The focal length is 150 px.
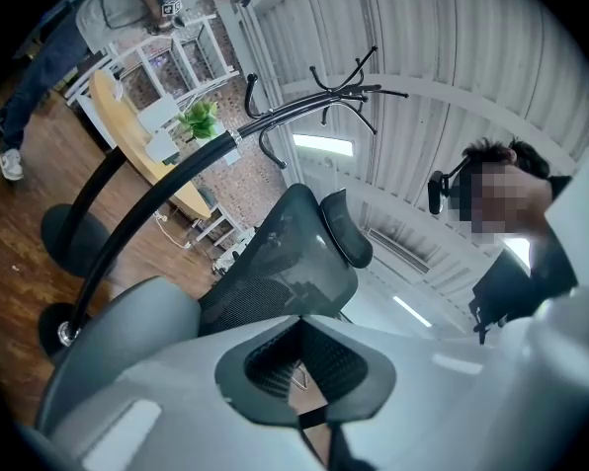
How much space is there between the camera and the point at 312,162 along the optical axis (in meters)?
3.124

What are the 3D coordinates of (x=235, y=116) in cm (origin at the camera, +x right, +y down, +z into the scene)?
(-110.5, -225.1, 225.9)

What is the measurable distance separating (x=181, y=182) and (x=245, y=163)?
3.089 meters

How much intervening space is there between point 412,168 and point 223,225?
362.5 cm

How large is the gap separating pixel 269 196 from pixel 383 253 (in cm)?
301.1

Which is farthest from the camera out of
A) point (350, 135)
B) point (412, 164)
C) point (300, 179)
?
point (300, 179)

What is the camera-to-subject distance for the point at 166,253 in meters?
1.449

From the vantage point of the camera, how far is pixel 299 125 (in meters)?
2.567

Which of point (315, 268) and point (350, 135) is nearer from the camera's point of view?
point (315, 268)

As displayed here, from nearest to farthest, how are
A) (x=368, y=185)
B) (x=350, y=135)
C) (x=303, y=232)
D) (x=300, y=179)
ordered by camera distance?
(x=303, y=232), (x=350, y=135), (x=368, y=185), (x=300, y=179)

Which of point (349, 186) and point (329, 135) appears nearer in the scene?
point (329, 135)

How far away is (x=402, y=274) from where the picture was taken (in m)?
2.704

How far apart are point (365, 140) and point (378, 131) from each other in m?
0.287

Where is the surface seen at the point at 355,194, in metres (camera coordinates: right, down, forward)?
(1.157, -0.796, 2.667)

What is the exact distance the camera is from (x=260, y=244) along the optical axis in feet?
1.139

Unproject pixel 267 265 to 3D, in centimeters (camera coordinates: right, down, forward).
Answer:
(-6.7, 7.3, 36.0)

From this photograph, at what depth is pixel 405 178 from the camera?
180.5 cm

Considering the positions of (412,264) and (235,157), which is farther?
(235,157)

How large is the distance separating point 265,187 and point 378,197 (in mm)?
2528

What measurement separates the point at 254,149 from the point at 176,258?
2.570 metres

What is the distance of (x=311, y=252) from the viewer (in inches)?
17.55

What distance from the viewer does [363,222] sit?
3.275 m

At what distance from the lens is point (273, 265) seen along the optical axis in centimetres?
37.1
